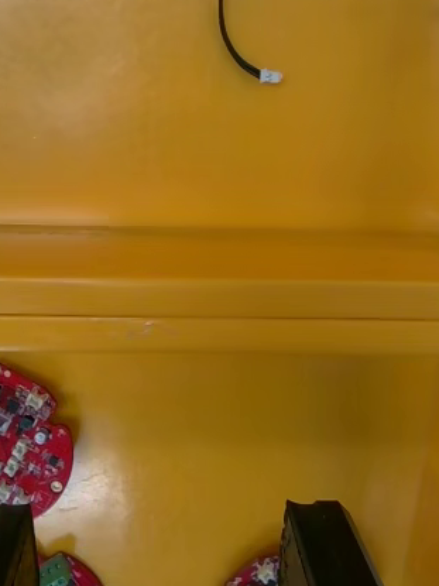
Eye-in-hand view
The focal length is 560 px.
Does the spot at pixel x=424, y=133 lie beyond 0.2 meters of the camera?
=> yes
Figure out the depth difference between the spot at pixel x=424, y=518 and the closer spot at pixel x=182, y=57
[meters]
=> 0.089
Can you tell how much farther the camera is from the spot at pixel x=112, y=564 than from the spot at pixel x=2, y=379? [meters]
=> 0.053
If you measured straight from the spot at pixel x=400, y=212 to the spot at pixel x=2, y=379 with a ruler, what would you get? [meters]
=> 0.212
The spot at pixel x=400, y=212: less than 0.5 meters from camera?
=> yes
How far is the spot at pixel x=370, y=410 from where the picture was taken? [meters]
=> 0.309
